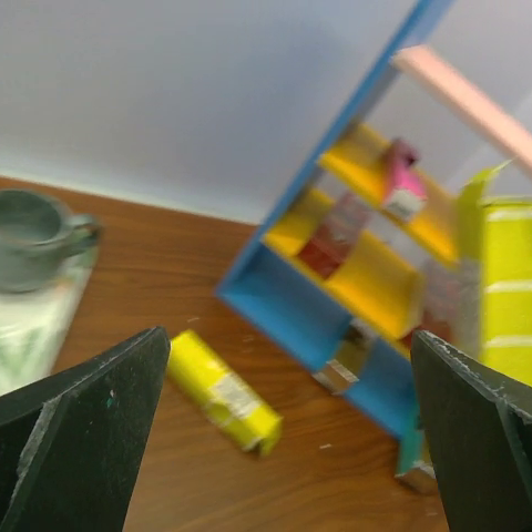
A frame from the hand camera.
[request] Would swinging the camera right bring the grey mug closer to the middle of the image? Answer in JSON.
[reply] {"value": "no"}
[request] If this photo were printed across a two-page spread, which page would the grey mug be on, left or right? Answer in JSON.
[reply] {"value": "left"}
